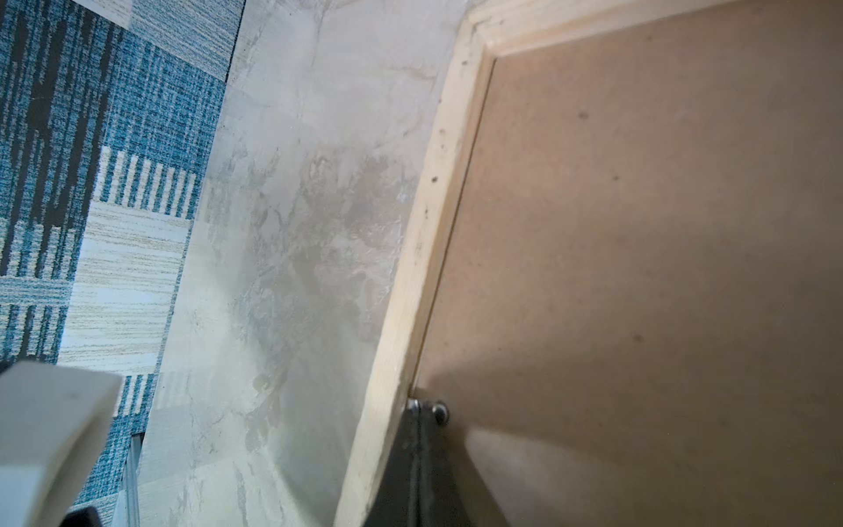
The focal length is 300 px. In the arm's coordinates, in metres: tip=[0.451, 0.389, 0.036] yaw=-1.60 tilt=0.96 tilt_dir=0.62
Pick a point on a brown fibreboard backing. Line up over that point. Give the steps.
Brown fibreboard backing: pixel (630, 363)
Going straight down, the gripper lands at: (441, 419)
Error right in the picture ≈ 0.059 m
Error up in the picture ≈ 0.021 m
Picture right, in the arm's axes = (cos(yaw), sin(yaw)) = (cos(-1.60), sin(-1.60)) = (-0.029, -1.000)
Picture up, in the arm's axes = (-sin(yaw), cos(yaw)) = (1.000, -0.029)
Move = error right × picture right + error up × picture up = 0.059 × (-0.029, -1.000) + 0.021 × (1.000, -0.029) = (0.019, -0.060) m
Target = tip + move = (0.451, 0.389) + (0.019, -0.060) = (0.470, 0.329) m
Length of the move = √(0.019² + (-0.060)²) = 0.063 m
Lined up before the move (within 0.02 m)? 0.063 ≥ 0.02, so no
